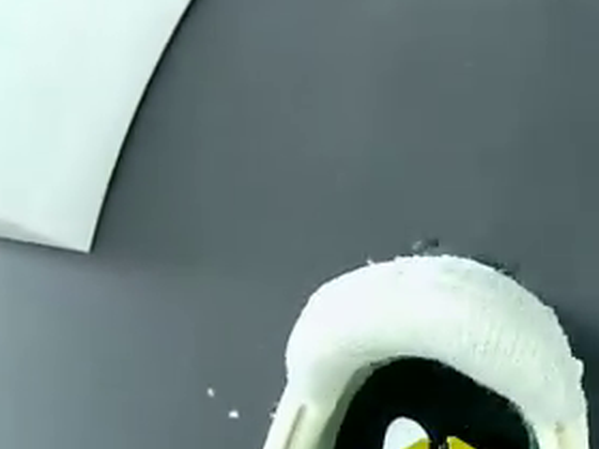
The distance between the camera and the spot at pixel <159, 259> comes out to 22.2 cm.
The distance between the camera and the padded heel collar seen at <435, 313> comes out to 7.9 cm.
The distance between the camera and the spot at pixel <302, 208> comes out to 20.1 cm.
The distance between the camera and the spot at pixel <328, 3> comes out to 24.3 cm.
The distance between the camera and the spot at pixel <527, 7> comes out to 20.0 cm.
